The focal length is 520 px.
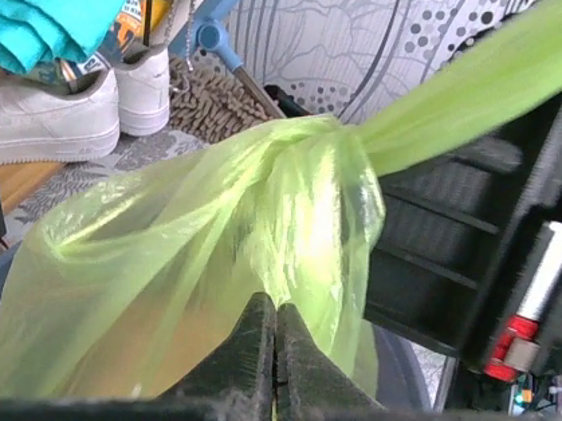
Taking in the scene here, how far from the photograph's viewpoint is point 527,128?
0.163 meters

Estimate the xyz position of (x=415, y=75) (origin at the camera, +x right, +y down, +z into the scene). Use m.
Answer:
(0.201, -0.201, 0.800)

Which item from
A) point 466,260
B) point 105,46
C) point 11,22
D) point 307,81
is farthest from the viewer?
point 307,81

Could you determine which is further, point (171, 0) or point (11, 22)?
point (171, 0)

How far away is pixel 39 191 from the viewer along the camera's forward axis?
0.649 m

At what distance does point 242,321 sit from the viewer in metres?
0.122

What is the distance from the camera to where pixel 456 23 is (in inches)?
28.87

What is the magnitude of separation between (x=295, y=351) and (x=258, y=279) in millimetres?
44

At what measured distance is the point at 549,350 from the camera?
155 mm

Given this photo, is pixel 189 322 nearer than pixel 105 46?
Yes

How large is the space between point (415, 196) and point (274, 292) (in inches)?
2.36

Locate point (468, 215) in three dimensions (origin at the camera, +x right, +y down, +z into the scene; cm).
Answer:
(6.0, 0.2, 16.6)

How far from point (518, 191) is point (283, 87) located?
2.557 feet

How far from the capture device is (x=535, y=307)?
0.155 m

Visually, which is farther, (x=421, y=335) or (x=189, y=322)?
(x=421, y=335)

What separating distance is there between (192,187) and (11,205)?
1.736 ft

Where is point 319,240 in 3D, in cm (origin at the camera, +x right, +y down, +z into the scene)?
(1.1, 0.9, 15.0)

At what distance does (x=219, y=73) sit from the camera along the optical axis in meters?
0.805

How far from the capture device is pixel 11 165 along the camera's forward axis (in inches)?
23.98

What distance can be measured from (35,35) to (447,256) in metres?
0.418

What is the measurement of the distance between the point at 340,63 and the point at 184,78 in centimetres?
24.8

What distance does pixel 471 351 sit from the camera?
0.162 metres

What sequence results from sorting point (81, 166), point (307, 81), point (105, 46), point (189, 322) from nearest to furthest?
point (189, 322) → point (105, 46) → point (81, 166) → point (307, 81)
